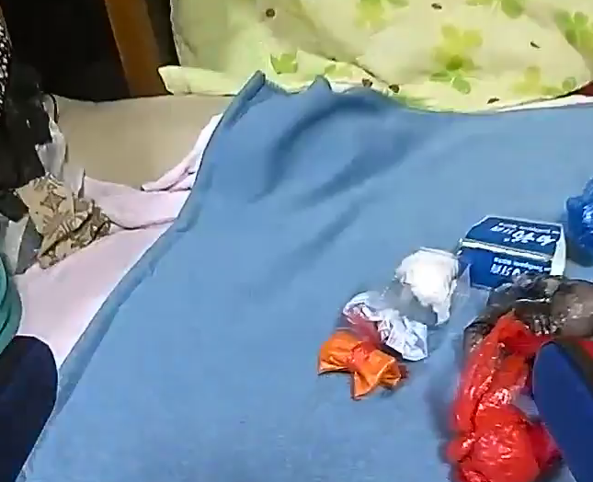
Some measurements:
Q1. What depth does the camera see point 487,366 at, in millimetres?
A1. 332 millimetres

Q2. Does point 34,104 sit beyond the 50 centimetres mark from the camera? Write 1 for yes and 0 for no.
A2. 1

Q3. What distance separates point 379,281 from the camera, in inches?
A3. 21.1 inches

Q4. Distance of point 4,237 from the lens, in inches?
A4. 27.8 inches

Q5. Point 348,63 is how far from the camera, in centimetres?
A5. 99.0 centimetres

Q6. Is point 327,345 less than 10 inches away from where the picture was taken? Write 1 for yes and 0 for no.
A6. 0

